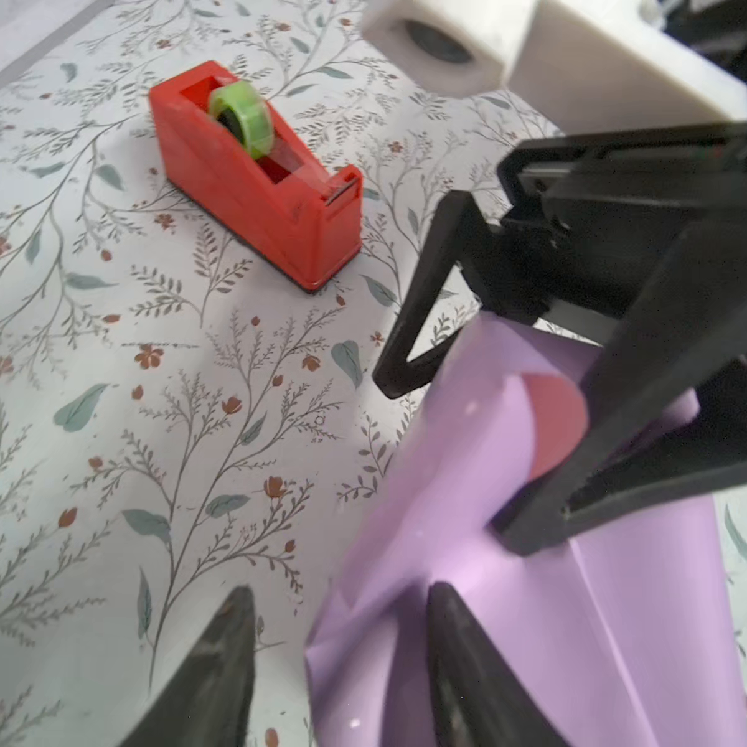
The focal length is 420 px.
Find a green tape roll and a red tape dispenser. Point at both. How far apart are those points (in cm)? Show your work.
Green tape roll: pixel (239, 110), depth ≈ 26.1 cm
Red tape dispenser: pixel (256, 177), depth ≈ 26.1 cm
Gap across the image ≈ 4.0 cm
Depth gap = 26.1 − 26.1 = 0.0 cm
Distance = √(gap across the image² + depth gap²) = √(4.0² + 0.0²) = 4.0 cm
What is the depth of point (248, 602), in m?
0.088
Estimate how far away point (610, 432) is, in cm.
9.1
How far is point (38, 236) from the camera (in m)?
0.280
